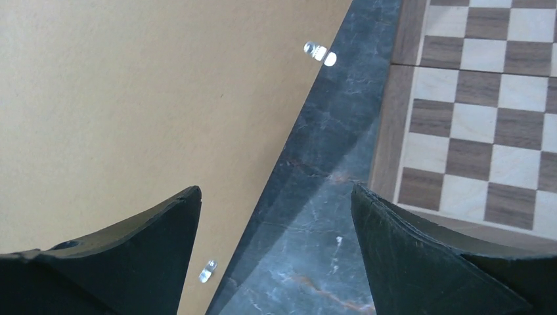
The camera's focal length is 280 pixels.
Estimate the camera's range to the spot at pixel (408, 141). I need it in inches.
It's roughly 9.2 in from the lens.
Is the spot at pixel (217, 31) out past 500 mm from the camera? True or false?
False
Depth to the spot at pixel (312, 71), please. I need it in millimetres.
Its depth is about 202 mm.
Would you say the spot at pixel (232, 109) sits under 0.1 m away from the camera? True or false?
False
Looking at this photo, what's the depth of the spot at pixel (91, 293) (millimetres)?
Roughly 63 mm from the viewpoint.
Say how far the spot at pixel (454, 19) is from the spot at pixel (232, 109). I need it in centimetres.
The distance is about 20.6 cm.
